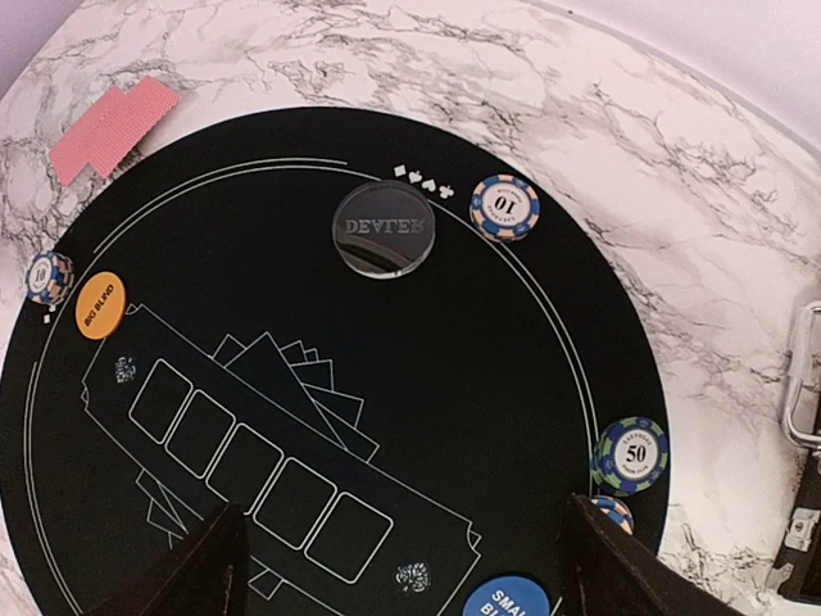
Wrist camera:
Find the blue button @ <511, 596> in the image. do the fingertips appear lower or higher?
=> higher
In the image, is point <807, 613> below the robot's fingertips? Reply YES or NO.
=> YES
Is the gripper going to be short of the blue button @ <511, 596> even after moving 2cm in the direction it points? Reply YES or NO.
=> YES
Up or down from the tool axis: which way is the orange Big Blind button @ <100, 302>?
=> down
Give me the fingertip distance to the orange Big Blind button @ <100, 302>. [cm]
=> around 27.6cm
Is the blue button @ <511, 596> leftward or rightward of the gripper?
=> right
